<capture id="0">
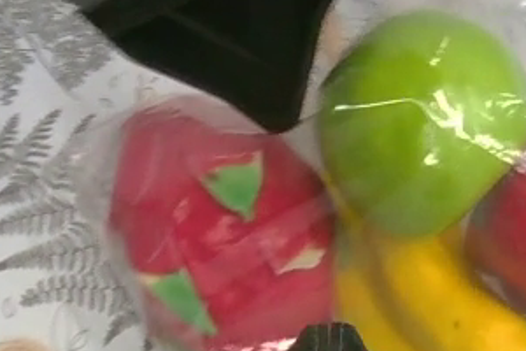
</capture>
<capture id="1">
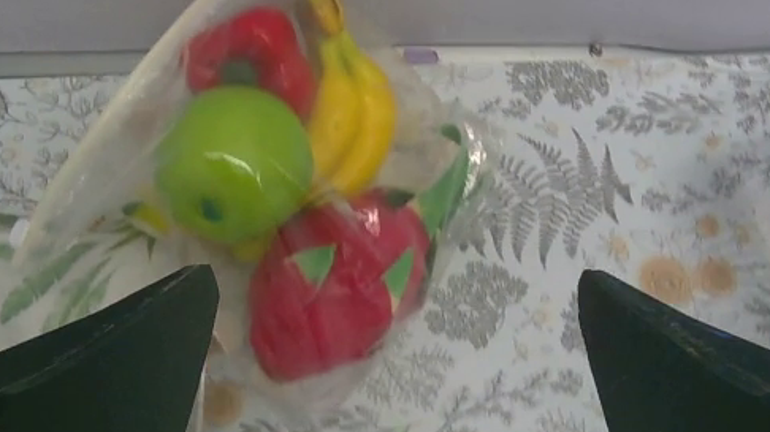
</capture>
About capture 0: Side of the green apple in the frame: right.
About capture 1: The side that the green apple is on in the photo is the left.
